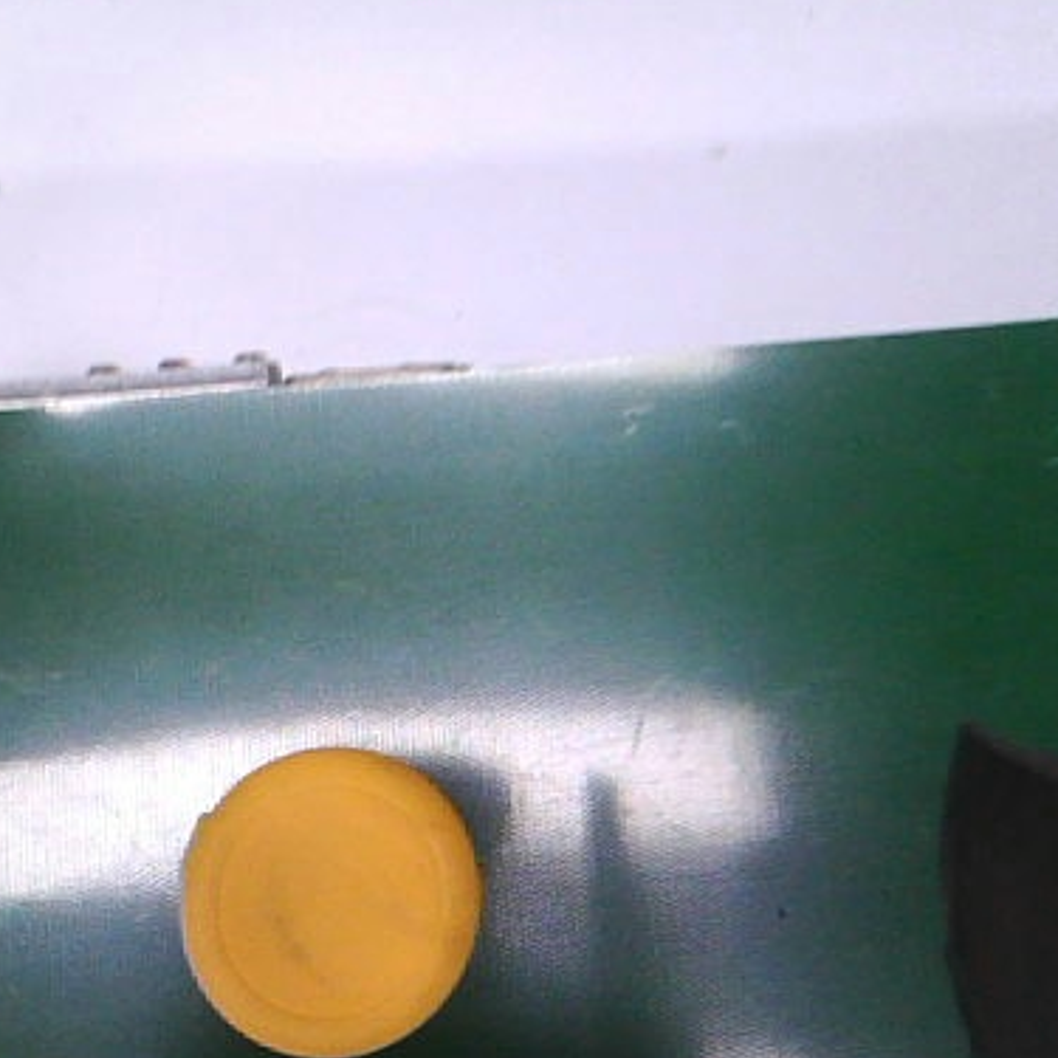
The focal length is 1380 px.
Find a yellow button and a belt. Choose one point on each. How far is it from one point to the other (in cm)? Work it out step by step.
Yellow button: pixel (331, 898), depth ≈ 17.9 cm
Belt: pixel (816, 565), depth ≈ 25.5 cm
Offset across the image ≈ 9.2 cm
Depth offset = 25.5 - 17.9 = 7.6 cm
Straight-line distance = √(offset across the image² + depth offset²) = √(9.2² + 7.6²) = 11.9 cm
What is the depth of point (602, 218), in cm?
33.9
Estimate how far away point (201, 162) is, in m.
0.340
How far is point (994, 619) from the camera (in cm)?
25.3
